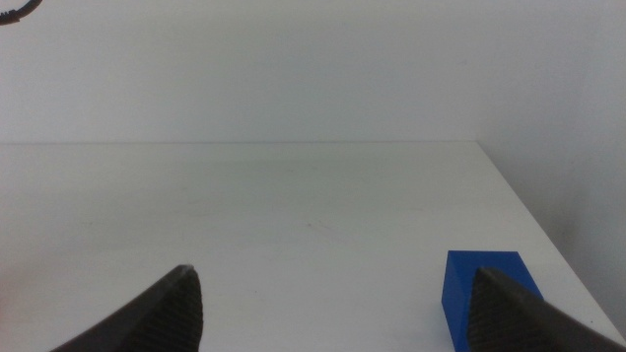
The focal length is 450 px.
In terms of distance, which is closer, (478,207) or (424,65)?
(478,207)

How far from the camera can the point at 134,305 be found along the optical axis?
9.3 cm

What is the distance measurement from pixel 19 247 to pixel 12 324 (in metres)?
0.110

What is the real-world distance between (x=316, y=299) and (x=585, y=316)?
20.6 cm

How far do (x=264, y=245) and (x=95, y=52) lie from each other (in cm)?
37.3

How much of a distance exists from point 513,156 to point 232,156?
403 mm

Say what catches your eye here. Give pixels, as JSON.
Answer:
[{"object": "blue cube", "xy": [494, 261]}]

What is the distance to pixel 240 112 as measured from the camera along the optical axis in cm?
62.8

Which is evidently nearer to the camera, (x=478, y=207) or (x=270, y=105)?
(x=478, y=207)

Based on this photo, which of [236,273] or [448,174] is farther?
[448,174]

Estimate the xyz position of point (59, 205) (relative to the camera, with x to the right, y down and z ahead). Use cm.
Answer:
(-27.9, 3.3, 49.4)

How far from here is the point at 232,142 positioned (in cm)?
64.6

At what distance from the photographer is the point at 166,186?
1.736 feet

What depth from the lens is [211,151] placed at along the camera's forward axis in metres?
0.619

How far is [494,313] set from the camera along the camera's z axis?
0.336 feet

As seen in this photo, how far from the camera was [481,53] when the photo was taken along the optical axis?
58.9 cm

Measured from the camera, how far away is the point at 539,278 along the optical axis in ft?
1.246

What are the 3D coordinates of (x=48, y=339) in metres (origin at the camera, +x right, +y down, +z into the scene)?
(-0.193, 0.120, 0.328)
